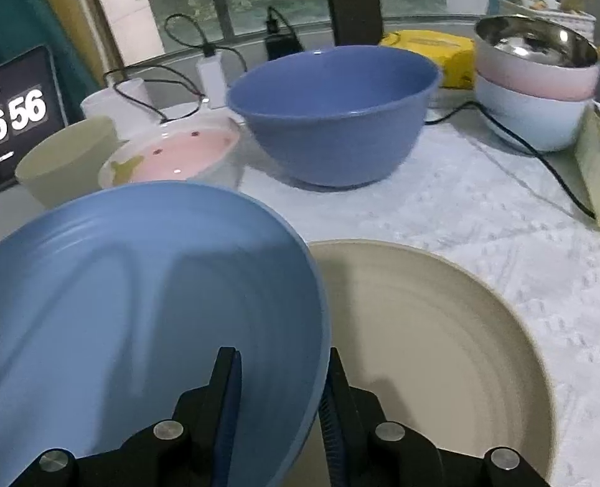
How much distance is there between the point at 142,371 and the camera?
0.14 m

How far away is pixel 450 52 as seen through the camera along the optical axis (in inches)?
14.01

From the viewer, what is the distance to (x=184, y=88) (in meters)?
0.49

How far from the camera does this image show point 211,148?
1.055 feet

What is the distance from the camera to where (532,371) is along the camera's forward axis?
13.1 centimetres

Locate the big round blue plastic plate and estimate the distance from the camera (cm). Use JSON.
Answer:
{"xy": [119, 311], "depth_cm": 15.7}

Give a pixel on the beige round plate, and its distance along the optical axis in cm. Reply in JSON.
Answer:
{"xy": [437, 348], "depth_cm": 17.4}

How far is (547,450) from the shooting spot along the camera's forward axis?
102 millimetres

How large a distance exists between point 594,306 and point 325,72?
0.29m

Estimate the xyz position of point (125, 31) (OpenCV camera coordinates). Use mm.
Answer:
(-933, -1178, 1713)

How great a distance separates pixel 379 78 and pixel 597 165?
201mm

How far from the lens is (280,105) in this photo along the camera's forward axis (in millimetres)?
325

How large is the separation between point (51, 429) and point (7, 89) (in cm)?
51.0

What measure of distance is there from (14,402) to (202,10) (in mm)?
2059

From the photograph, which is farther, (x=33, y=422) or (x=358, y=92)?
(x=358, y=92)

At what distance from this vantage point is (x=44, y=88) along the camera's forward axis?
409 millimetres

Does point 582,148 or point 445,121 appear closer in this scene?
point 582,148

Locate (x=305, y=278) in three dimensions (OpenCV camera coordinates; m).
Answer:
(0.002, 0.013, 0.136)

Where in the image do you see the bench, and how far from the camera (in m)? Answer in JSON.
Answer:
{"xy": [592, 348], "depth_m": 0.160}

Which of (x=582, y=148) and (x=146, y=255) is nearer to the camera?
(x=146, y=255)
